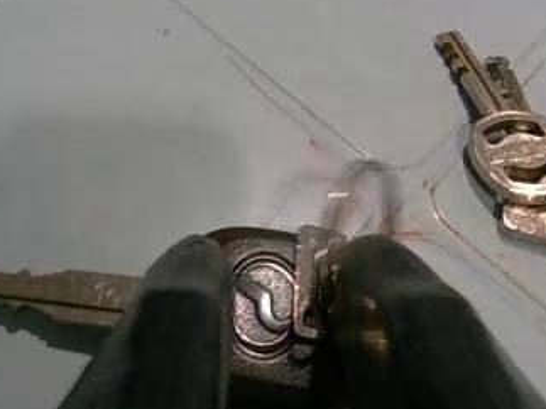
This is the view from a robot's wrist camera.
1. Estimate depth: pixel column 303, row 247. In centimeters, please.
11.7 centimeters or so.
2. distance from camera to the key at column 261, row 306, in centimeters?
I'd estimate 10.9 centimeters.
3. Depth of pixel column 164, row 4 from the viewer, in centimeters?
It's roughly 15.9 centimeters from the lens.
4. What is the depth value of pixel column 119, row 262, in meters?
Pixel column 119, row 262 sits about 0.114 meters away.
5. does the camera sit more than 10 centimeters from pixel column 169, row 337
No
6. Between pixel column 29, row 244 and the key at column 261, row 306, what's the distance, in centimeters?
Roughly 4.1 centimeters in a straight line.
